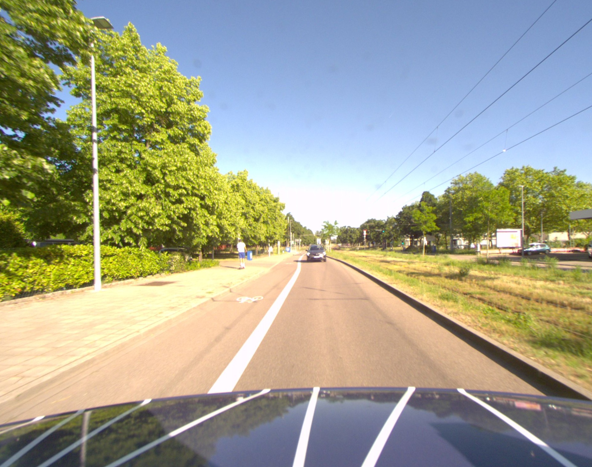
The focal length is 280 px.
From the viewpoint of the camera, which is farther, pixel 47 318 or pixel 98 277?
pixel 98 277

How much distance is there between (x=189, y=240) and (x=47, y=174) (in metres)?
10.6

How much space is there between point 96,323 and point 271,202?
33636 mm

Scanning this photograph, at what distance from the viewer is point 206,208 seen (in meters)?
14.1

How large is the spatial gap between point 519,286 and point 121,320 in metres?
11.6

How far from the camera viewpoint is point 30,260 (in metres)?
8.03

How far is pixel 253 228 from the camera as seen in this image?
29714 millimetres

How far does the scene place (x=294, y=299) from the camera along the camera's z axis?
28.5ft

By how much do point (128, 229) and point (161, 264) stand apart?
3172 millimetres

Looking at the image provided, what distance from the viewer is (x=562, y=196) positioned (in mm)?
38395

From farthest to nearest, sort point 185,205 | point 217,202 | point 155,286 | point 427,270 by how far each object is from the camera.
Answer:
point 427,270
point 217,202
point 185,205
point 155,286

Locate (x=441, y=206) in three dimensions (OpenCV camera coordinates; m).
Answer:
(29.60, -5.27, 54.79)

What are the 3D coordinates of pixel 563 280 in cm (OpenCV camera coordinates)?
(1044, 184, 1007)

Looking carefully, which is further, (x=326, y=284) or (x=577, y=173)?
(x=577, y=173)

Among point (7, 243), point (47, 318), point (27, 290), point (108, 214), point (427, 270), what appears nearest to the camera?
point (47, 318)

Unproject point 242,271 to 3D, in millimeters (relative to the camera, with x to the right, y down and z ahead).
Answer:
(-3247, 2391, 17690)

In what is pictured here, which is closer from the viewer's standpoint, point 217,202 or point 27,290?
point 27,290

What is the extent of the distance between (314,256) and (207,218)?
13.3 meters

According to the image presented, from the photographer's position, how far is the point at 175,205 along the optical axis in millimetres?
13307

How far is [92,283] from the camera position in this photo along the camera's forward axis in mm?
9642

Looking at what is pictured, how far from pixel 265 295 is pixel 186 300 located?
2.44m

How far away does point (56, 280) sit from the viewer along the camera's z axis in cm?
847

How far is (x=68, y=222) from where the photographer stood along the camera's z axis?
32.4 feet
